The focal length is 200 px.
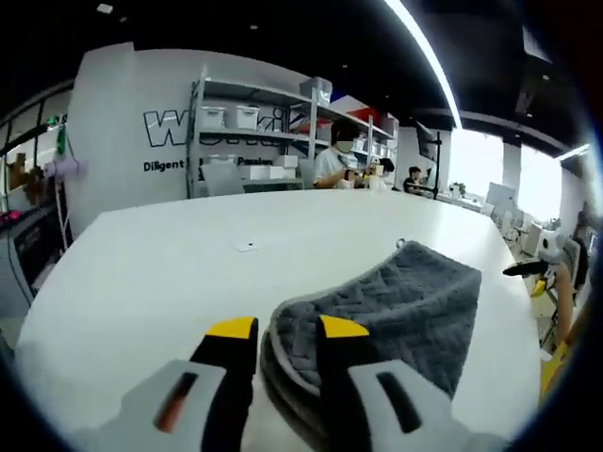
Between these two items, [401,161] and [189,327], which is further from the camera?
[401,161]

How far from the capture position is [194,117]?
74.79 inches

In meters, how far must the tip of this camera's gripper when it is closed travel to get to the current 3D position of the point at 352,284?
0.13

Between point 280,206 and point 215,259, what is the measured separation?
44.8cm

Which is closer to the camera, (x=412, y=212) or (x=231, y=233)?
(x=231, y=233)

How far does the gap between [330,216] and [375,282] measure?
0.44m

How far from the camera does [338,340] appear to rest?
0.268 ft

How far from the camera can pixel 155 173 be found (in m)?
1.90

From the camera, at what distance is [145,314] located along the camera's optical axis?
0.580 ft

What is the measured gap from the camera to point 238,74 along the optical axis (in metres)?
2.12

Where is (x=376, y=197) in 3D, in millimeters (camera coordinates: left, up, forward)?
(-513, 187, 1166)

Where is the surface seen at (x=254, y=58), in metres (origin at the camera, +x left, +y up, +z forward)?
(0.600, 2.529, 2.137)

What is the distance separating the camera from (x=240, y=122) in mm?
1764

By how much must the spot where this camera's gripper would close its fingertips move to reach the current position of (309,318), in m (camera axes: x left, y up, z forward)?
(-0.015, -0.030, 0.036)

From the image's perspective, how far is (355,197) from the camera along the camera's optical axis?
1091mm

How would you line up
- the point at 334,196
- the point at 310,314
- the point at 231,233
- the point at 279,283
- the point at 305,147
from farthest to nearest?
the point at 305,147 → the point at 334,196 → the point at 231,233 → the point at 279,283 → the point at 310,314

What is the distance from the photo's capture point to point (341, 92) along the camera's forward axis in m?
3.48

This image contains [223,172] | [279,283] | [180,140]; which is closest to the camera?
[279,283]

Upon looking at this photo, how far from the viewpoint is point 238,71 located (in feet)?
6.85

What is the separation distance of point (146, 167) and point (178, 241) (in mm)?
2188

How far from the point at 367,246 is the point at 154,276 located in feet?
1.41

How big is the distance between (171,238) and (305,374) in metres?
0.42

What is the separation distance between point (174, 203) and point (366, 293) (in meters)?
0.80

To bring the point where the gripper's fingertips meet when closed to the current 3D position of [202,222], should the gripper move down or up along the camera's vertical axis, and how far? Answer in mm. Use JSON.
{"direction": "up", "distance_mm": 63}

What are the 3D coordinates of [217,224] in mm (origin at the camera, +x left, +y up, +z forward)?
(212, 7, 513)

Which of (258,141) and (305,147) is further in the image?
(305,147)

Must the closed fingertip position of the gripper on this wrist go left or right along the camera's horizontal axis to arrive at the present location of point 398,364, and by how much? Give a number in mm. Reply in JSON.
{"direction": "right", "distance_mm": 44}
